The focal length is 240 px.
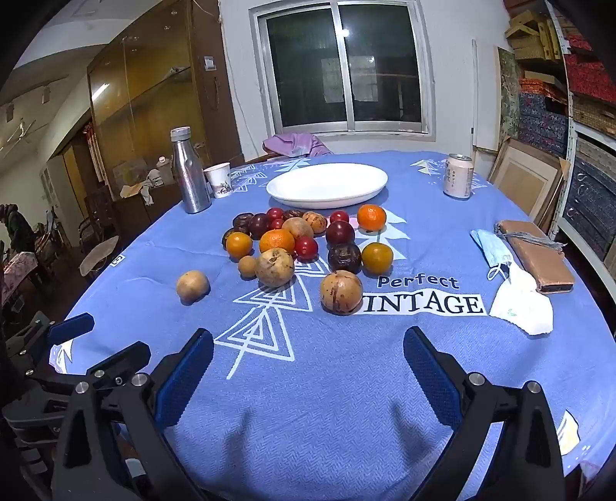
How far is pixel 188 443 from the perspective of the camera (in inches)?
5.08

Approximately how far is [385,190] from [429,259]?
0.843ft

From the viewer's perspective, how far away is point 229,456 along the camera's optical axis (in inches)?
4.80

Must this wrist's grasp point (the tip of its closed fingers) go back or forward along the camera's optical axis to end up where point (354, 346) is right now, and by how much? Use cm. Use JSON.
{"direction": "forward", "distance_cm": 6.9}

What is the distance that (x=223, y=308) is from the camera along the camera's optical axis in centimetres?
25.7

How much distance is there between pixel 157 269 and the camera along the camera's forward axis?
0.344m

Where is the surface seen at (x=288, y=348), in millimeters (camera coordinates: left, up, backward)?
(19, -78, -206)

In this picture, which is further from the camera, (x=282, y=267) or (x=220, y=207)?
(x=220, y=207)

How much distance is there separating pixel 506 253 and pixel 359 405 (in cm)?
27.3

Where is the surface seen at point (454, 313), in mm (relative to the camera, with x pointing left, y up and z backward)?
(-148, -51, -207)

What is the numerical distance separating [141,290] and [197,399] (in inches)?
8.95

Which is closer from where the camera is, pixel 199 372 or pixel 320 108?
pixel 199 372

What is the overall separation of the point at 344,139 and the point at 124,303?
1.578 metres

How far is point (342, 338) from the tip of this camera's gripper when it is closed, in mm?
90

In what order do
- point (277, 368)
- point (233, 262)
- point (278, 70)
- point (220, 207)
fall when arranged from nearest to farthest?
point (277, 368), point (233, 262), point (220, 207), point (278, 70)

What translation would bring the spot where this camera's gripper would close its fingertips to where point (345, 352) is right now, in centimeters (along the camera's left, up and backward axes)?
(-3.0, -4.1, -6.6)

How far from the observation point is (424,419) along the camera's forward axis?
0.423 feet

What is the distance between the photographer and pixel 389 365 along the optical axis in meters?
0.176

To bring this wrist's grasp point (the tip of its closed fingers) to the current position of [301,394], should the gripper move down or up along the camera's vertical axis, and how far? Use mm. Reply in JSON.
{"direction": "down", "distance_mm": 66}

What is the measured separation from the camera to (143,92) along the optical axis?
3.227ft

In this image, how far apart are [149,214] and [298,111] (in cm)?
132.1

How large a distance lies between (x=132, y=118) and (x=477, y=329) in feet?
7.483

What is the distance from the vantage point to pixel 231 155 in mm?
1473

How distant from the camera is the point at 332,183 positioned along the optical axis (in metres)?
0.532

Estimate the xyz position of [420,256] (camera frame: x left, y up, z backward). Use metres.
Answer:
(-0.147, 0.009, -0.290)

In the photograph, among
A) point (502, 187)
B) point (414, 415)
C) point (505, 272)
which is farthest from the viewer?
point (502, 187)
